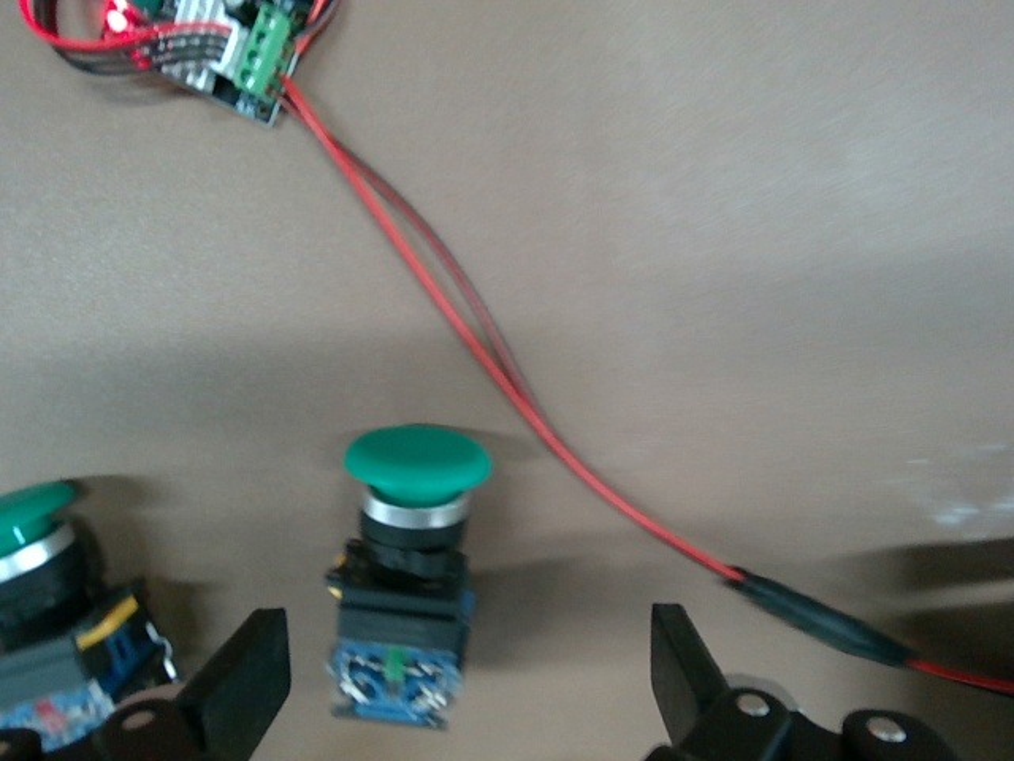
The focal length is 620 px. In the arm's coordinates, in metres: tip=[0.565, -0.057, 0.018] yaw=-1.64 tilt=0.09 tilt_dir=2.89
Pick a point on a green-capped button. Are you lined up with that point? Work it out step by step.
Green-capped button: pixel (406, 577)
Going straight down, the gripper lands at: (475, 603)
Error right in the picture ≈ -0.018 m
Error up in the picture ≈ 0.013 m
Picture right, in the arm's axes = (cos(yaw), sin(yaw)) = (cos(-1.64), sin(-1.64)) = (-0.069, -0.998)
Picture up, in the arm's axes = (-sin(yaw), cos(yaw)) = (0.998, -0.069)
Move = error right · picture right + error up · picture up = -0.018 · (-0.069, -0.998) + 0.013 · (0.998, -0.069) = (0.014, 0.017) m
New position = tip + move = (0.565, -0.057) + (0.014, 0.017) = (0.579, -0.040) m
Length of the move = √(0.014² + 0.017²) = 0.022 m
Lined up (within 0.02 m)? 0.022 ≥ 0.02, so no
